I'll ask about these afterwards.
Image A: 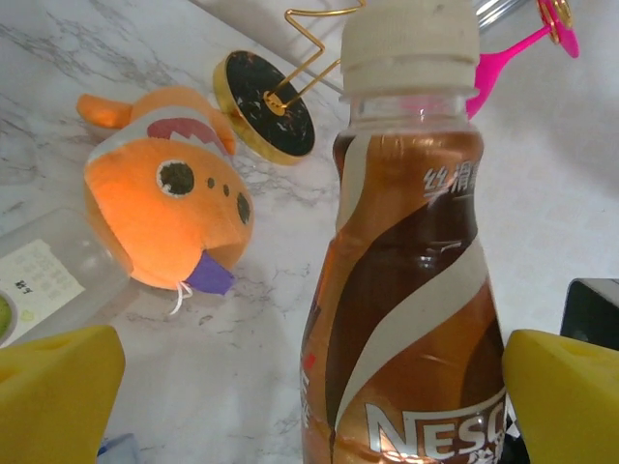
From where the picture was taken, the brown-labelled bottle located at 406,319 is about 87 millimeters away.
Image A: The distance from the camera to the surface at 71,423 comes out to 78 millimeters.
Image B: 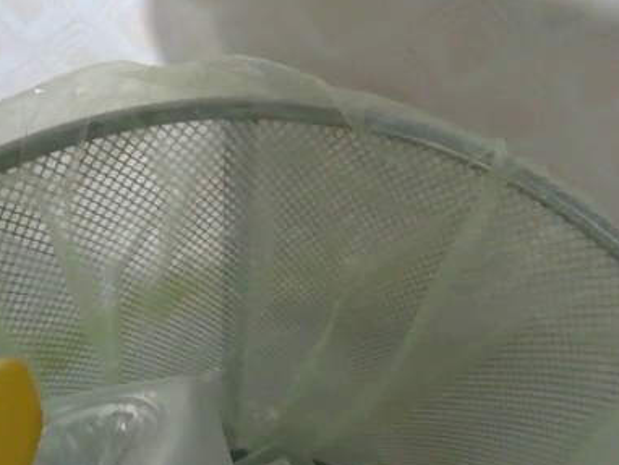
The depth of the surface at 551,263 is 211 millimeters.
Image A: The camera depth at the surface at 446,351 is 86 millimeters.
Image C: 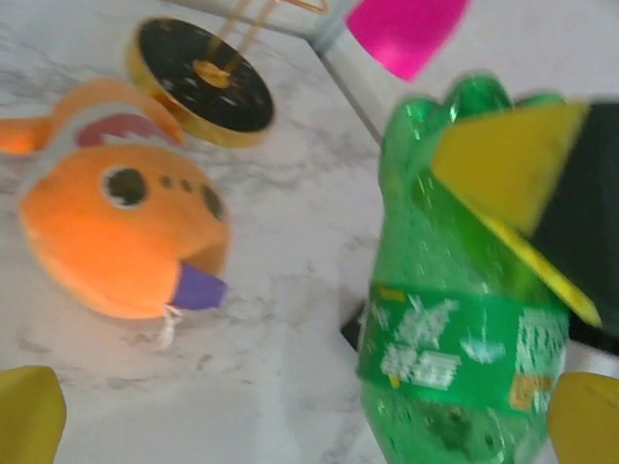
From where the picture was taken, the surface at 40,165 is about 242 millimeters away.
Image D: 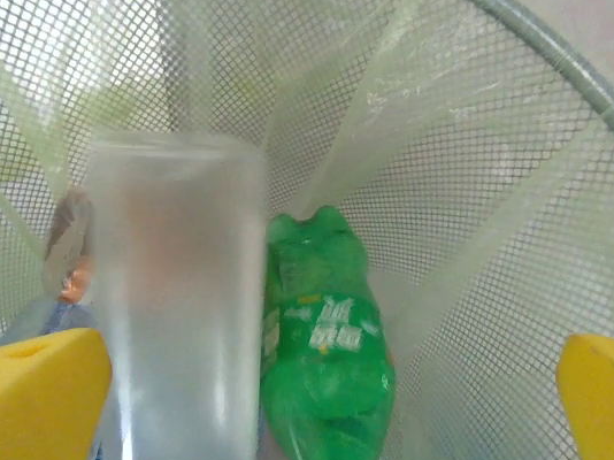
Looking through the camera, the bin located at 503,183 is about 170 millimeters away.
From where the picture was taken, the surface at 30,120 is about 182 millimeters away.
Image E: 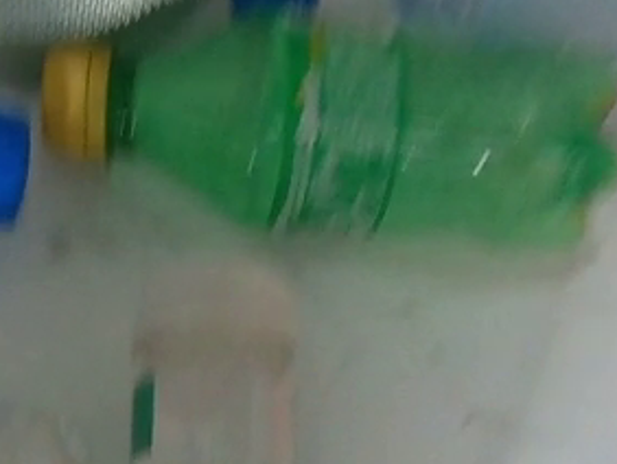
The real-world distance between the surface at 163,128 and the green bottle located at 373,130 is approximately 56 millimeters.
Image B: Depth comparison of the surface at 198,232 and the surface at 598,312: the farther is the surface at 198,232.
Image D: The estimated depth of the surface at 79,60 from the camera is 175 millimeters.
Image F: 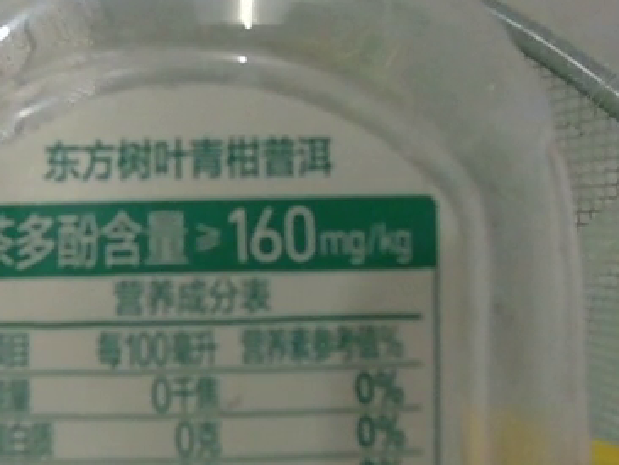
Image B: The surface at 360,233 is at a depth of 247 millimeters.
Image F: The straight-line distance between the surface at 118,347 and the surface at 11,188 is 16 millimeters.
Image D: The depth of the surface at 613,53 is 272 millimeters.
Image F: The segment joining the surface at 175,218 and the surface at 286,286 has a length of 10 millimeters.
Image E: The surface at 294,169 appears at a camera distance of 223 millimeters.
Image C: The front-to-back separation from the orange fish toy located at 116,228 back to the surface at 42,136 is 50 millimeters.
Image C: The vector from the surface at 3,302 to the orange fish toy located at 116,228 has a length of 88 millimeters.
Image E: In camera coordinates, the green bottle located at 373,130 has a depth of 223 millimeters.
